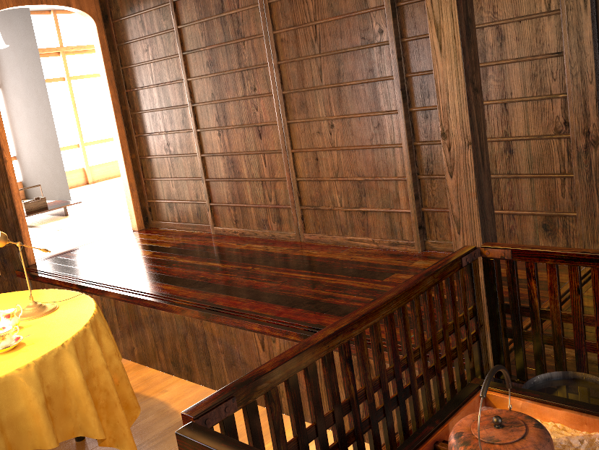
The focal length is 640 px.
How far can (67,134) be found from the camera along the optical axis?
45.5ft

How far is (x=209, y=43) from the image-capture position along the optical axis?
4.50 metres

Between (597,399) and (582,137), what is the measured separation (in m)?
1.60

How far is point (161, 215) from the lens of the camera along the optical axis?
5.57 meters

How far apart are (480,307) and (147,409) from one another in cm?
200

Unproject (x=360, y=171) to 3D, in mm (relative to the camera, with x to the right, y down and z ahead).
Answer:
(373, -328, 3876)

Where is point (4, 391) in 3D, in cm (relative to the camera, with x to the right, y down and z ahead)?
(-100, 56, 222)

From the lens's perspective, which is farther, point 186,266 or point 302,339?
point 186,266

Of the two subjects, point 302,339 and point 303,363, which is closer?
point 303,363

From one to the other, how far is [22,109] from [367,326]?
26.6 feet

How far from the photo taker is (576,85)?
2855 mm

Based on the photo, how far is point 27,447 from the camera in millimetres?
2284

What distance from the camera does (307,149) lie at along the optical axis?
411 centimetres

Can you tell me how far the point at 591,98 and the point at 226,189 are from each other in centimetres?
273

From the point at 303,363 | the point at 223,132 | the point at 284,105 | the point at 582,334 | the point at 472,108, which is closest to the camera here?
the point at 303,363

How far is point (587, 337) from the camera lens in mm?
2358

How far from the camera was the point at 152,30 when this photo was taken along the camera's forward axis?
4969mm

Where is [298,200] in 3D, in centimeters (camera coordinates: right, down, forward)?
(-1, -17, 428)

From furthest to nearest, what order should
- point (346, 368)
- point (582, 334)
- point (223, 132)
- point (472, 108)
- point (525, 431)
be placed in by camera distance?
point (223, 132), point (472, 108), point (582, 334), point (346, 368), point (525, 431)

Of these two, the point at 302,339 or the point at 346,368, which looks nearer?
the point at 346,368

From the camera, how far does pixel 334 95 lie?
3.85m

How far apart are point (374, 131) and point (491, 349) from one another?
1.93 meters

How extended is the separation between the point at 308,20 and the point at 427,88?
90 cm
